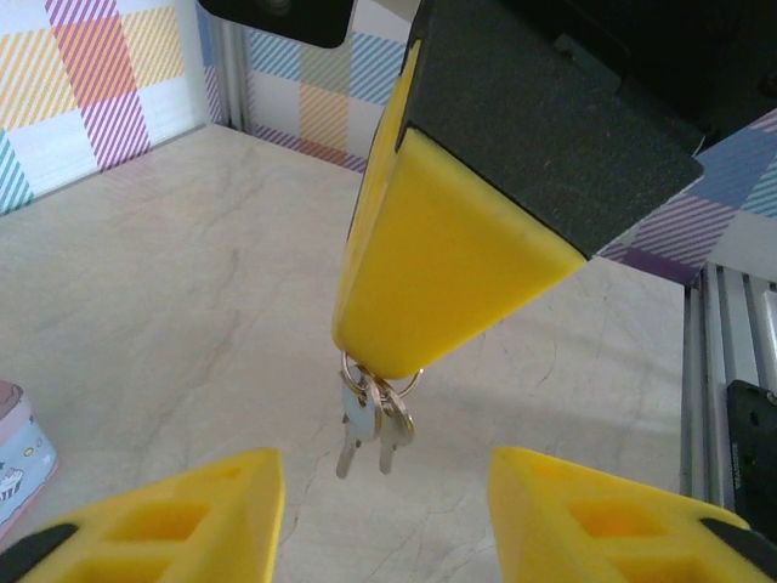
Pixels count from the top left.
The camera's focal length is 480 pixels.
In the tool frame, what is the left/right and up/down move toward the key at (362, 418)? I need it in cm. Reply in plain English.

0.4 centimetres to the left and 1.5 centimetres up.

